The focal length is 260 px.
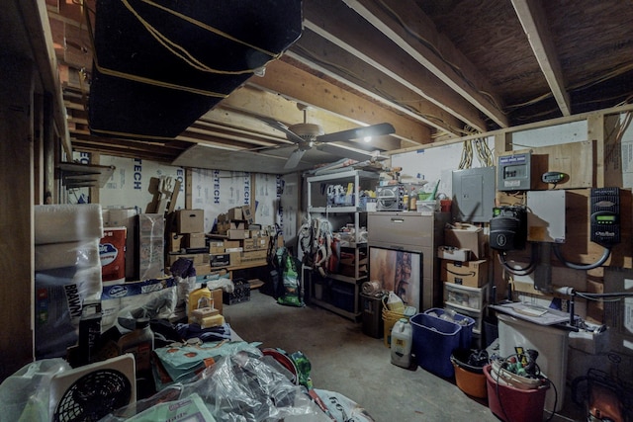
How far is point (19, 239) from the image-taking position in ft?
3.74

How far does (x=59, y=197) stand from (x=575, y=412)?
4.83 metres

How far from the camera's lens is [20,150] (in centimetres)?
114

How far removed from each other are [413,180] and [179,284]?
2.88 m

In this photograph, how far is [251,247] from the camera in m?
4.73

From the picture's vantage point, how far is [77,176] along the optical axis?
9.23 ft

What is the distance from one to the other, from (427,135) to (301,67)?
216 centimetres

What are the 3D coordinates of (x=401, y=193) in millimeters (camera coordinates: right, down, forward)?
(1061, -223, 3312)

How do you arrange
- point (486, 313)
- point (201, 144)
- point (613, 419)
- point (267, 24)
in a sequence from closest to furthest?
point (267, 24)
point (613, 419)
point (486, 313)
point (201, 144)

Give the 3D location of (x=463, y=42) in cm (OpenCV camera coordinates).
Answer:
(98, -112, 176)

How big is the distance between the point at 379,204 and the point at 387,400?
2132 mm

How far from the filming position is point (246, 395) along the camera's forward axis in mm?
958

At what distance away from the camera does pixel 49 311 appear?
1.33 metres

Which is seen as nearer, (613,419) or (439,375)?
(613,419)

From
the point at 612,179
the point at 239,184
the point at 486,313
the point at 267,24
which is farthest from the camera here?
the point at 239,184

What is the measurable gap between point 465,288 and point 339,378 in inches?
59.6

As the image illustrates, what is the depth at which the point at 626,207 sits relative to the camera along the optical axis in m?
2.09

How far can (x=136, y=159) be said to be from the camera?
13.7 feet

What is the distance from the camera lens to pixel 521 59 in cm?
194

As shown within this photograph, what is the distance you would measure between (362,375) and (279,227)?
376 centimetres

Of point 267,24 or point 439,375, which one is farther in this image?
point 439,375

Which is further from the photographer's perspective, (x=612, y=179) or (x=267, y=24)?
(x=612, y=179)

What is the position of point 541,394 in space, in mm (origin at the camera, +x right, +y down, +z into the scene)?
(1510, 1234, 1771)
